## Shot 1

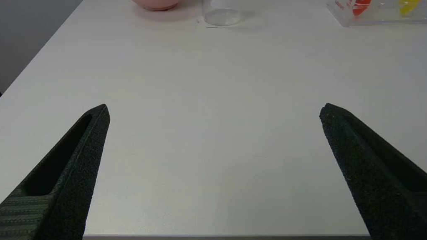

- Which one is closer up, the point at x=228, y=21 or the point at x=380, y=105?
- The point at x=380, y=105.
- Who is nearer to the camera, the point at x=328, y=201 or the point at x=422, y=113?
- The point at x=328, y=201.
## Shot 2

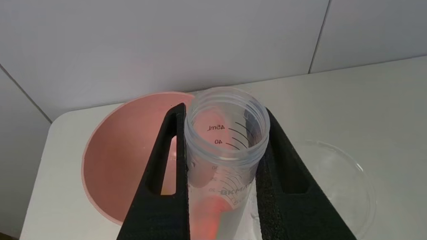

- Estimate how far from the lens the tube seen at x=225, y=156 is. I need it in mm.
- 94 millimeters.
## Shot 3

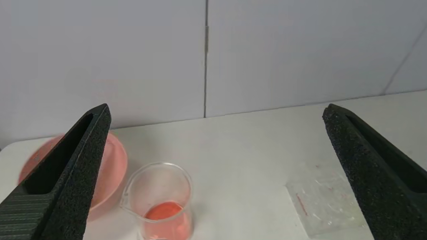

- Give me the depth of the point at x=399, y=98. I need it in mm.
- 599 millimeters.
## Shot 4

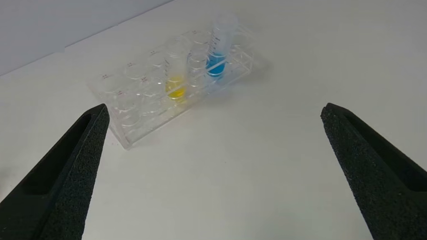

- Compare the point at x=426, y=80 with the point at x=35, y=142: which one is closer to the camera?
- The point at x=35, y=142.
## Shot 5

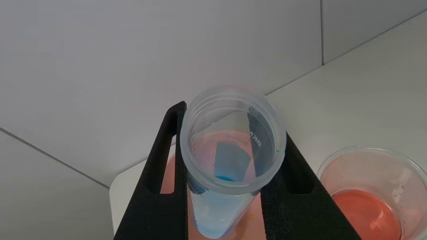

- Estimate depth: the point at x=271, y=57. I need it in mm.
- 368 millimeters.
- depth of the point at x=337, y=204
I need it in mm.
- 310 millimeters.
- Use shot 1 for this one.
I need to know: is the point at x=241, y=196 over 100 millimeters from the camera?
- Yes.
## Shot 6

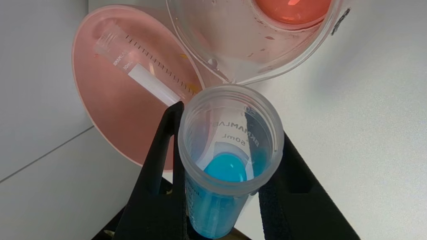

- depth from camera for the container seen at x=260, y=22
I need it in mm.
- 207 millimeters.
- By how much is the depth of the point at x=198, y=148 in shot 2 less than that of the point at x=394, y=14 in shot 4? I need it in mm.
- 472 millimeters.
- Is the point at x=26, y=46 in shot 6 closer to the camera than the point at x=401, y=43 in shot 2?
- Yes.
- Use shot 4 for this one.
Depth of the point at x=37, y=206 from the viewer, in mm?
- 66 millimeters.
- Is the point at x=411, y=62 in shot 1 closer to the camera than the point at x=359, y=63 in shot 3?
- Yes.
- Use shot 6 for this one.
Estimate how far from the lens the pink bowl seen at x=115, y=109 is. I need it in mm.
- 283 millimeters.
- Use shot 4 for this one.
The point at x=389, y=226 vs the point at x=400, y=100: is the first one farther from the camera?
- No.
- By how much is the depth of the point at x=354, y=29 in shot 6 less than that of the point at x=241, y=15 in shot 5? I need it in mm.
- 103 millimeters.
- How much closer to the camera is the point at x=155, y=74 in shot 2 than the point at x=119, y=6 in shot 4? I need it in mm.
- 134 millimeters.
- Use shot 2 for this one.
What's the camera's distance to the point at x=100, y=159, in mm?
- 276 millimeters.
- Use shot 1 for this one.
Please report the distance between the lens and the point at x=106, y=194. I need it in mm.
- 236 millimeters.
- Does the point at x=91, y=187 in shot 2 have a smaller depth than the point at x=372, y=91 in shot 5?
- Yes.
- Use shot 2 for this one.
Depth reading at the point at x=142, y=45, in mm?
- 321 millimeters.
